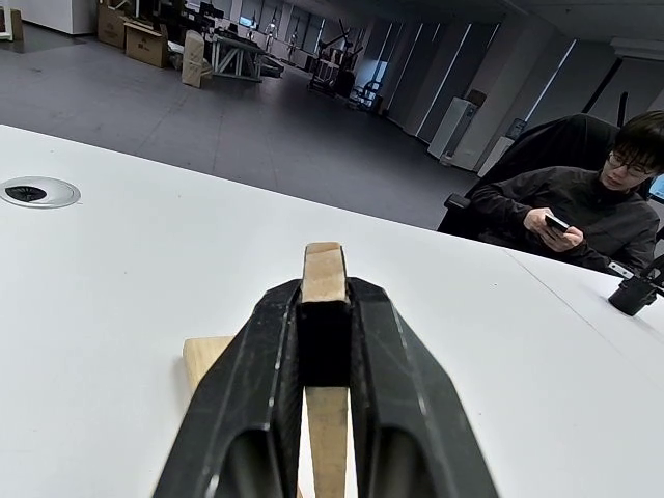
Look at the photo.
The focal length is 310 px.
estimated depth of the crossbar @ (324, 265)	8.6 centimeters.
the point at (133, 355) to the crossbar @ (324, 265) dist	16.7 centimeters.
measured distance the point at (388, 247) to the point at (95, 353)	34.7 centimeters.
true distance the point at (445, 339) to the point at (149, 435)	25.8 centimeters.
